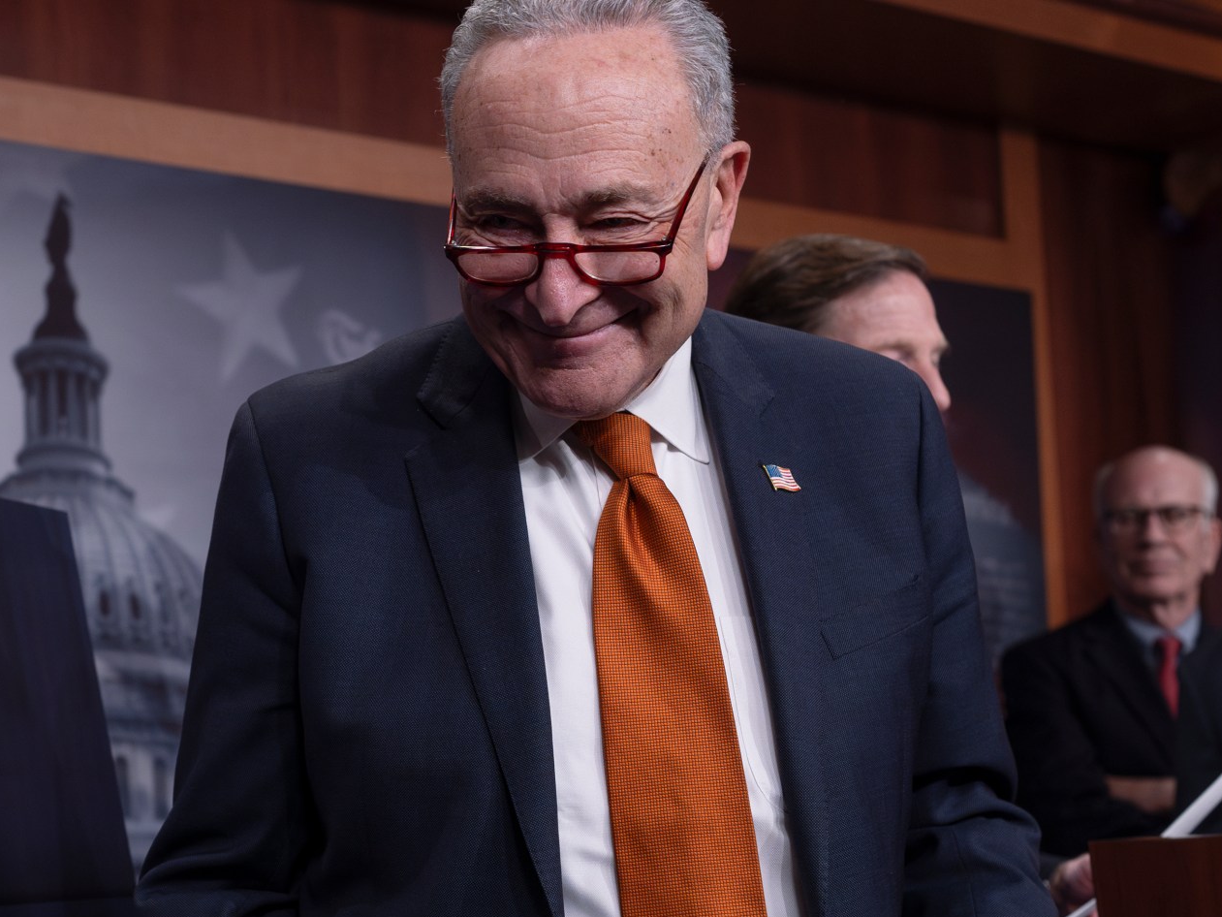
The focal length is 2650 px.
What's the range from the camera to the dark suit jacket located at (451, 808), in metres? Answer: 1.55 metres
Estimate how far from the lens the orange necktie is. (in metres) Answer: 1.50 metres
What is the depth value of the man with red tie located at (1086, 798), in metres? Answer: 3.56 metres
